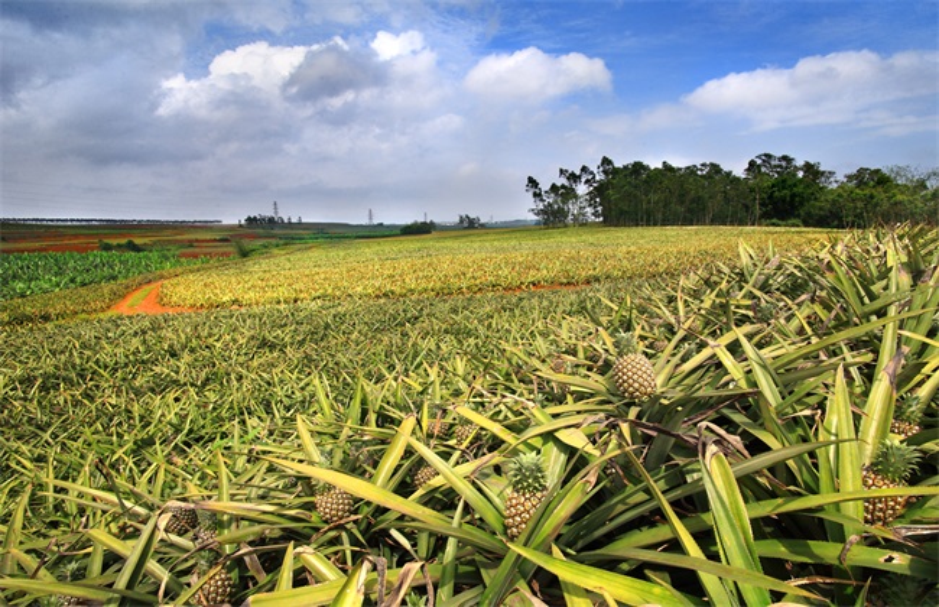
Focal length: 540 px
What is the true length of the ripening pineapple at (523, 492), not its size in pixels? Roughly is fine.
about 23cm
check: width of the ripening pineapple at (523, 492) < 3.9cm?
no
